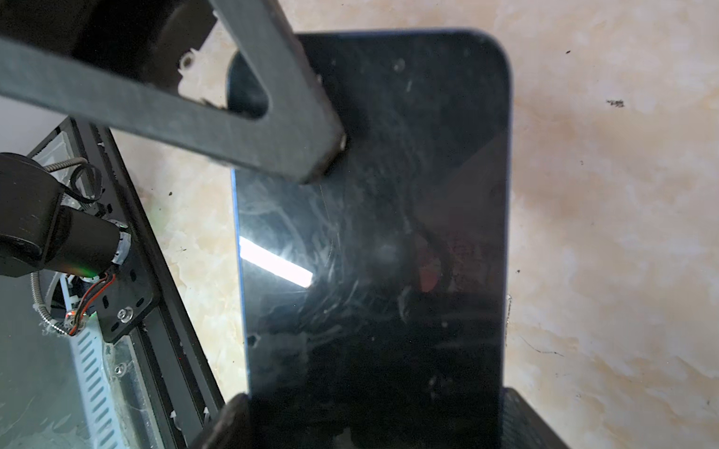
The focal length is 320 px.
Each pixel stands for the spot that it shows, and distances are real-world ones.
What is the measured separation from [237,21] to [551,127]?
28.1 centimetres

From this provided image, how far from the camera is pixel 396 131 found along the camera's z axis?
0.079 m

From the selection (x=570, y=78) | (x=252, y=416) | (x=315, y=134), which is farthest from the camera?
(x=570, y=78)

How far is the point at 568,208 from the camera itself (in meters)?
0.241

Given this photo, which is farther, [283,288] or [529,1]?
[529,1]

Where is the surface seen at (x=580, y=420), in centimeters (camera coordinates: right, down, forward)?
(14.2, 11.8, 19.6)

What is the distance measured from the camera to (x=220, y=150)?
6.9 centimetres

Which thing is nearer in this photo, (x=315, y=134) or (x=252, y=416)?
(x=315, y=134)

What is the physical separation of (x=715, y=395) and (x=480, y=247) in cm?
22.4

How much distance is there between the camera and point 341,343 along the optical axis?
0.085 meters

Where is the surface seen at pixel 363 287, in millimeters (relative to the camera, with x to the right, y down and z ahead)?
(1, 15, 84)

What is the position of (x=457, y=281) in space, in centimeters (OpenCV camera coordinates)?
(2.6, 1.4, 8.2)

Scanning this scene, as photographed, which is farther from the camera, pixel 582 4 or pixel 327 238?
pixel 582 4

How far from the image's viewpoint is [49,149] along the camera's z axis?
530mm

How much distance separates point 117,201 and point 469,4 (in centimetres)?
47.2

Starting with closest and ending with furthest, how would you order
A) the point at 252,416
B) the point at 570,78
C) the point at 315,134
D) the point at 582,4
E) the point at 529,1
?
the point at 315,134
the point at 252,416
the point at 570,78
the point at 582,4
the point at 529,1

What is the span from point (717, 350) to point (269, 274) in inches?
10.66

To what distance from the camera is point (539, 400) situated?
0.206 meters

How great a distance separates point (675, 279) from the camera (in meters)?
0.203

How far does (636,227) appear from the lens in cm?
22.0

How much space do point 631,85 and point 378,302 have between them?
309 millimetres

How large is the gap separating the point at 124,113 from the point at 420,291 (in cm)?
7.5

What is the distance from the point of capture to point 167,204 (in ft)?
1.304
